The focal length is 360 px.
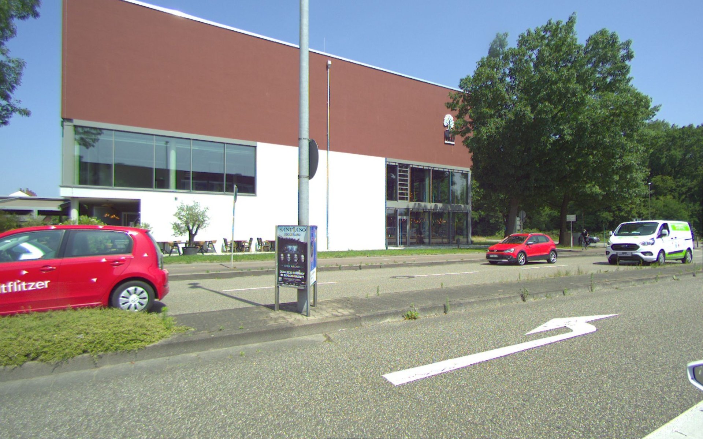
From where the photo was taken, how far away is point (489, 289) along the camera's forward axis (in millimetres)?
7081

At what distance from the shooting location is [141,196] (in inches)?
836

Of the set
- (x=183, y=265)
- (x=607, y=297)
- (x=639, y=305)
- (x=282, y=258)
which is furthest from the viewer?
(x=607, y=297)

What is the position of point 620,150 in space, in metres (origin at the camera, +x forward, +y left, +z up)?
(25.46, -18.78, 4.86)

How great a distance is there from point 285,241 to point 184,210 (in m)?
19.5

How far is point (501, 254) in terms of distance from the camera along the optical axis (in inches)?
679

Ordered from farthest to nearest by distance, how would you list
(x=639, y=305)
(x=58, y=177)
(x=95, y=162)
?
(x=95, y=162), (x=58, y=177), (x=639, y=305)

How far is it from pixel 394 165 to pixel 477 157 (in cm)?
668

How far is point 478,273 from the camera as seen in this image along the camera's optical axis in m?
11.6

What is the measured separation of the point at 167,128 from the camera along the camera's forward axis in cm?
2193

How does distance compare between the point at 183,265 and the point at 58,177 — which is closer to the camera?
the point at 183,265

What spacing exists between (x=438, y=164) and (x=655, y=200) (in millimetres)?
62650

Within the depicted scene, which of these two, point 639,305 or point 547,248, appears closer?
point 639,305

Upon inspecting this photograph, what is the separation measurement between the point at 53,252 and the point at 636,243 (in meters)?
20.2

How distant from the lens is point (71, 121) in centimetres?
1955

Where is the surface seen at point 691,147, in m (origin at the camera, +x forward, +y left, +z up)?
(75.57, -70.81, 15.01)

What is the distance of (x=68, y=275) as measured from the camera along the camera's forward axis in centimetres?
532

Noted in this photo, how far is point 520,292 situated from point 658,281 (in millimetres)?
5235

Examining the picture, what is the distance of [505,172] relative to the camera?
87.4ft

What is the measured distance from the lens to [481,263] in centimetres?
1594

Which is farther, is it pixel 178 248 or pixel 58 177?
pixel 58 177

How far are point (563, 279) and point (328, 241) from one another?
20.2 meters

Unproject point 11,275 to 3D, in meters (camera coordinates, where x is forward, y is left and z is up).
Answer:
(4.99, 4.74, -0.71)
